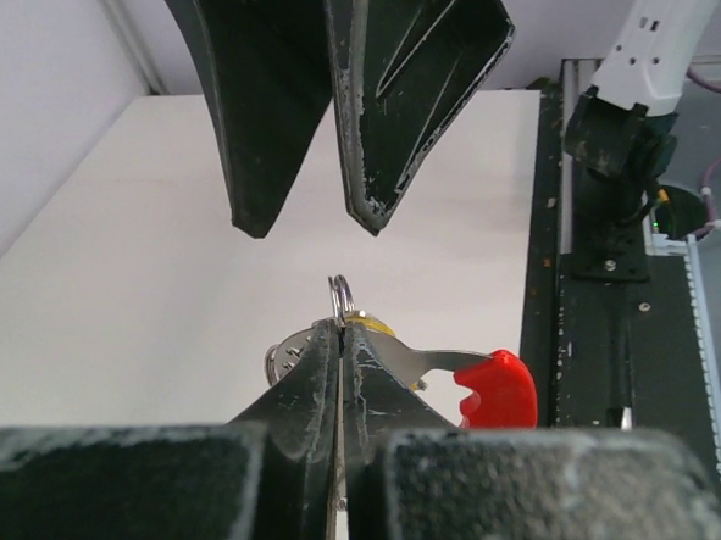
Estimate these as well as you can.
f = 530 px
in the picture how much farther away pixel <123, 127> is than pixel <206, 50>
Use centimetres. Round it.
=> 71 cm
What's the spatial distance between pixel <123, 127> and pixel <206, 50> in centimetres? Round it.
=> 81 cm
At what distance from the camera does pixel <697, 62> appear in centimetres? Round it.
=> 73 cm
How far apart are pixel <552, 55> and pixel <555, 162> in real space, point to point in centimetres? Round it.
=> 23 cm
